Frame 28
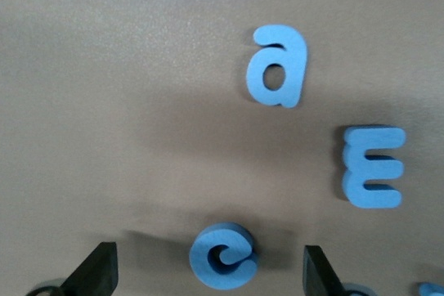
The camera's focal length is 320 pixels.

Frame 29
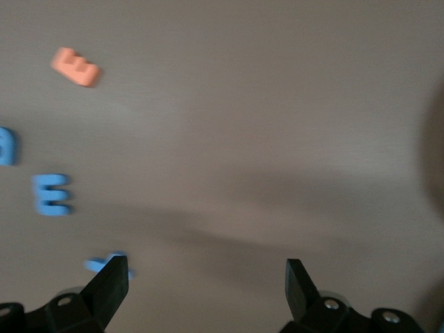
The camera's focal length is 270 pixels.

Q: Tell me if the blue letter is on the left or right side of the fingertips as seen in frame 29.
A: left
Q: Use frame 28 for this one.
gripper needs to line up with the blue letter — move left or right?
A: right
